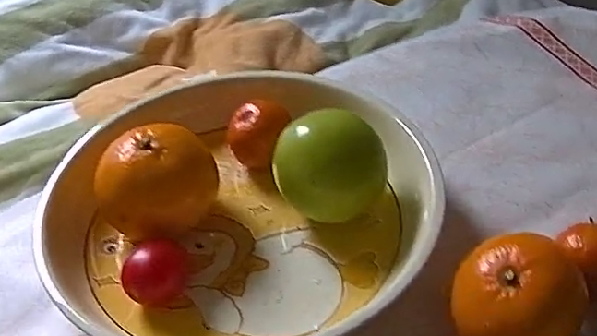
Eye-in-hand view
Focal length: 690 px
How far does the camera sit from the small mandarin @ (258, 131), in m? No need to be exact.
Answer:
0.37 m
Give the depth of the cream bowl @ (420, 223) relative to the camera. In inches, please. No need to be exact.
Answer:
13 in
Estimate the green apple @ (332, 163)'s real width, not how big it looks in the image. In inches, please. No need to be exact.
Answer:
2 in
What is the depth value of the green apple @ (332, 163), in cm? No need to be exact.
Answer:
32 cm
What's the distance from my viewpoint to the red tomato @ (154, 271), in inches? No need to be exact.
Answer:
12 in
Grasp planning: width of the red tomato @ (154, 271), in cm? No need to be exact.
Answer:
3 cm
